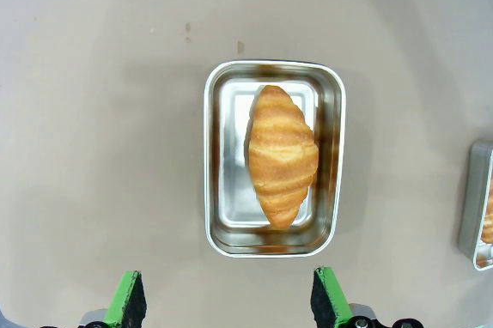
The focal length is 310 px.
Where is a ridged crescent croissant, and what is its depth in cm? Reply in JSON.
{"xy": [283, 154], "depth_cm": 28.1}
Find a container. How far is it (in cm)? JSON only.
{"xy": [474, 247], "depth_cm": 30.5}
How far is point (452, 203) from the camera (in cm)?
33.5
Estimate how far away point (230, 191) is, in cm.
33.8
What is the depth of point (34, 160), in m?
0.33
